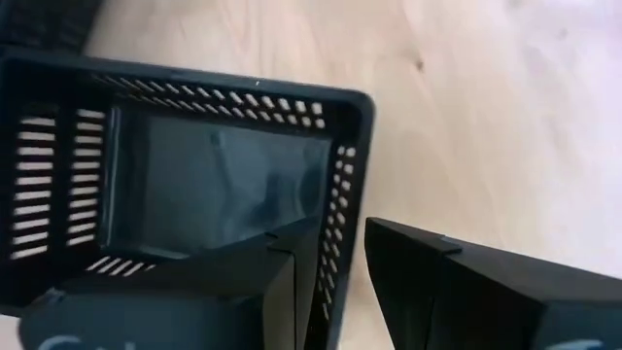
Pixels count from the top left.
Horizontal alignment with the black basket at (79, 101) requires moving which way, left or right? Answer in a sentence.

The black basket at (79, 101) lies to the gripper's left.

how far ahead along the gripper direction is the black basket at (79, 101)
Answer in a sentence.

For the fingertips to be even with the black basket at (79, 101), the arm must advance 2.5 inches.

My hand camera: how far up or down to the black basket at (79, 101) from my aim? Answer in a sentence.

Measured in the wrist cam image, the black basket at (79, 101)'s vertical distance from the end effector's aim line is 1.5 inches up.

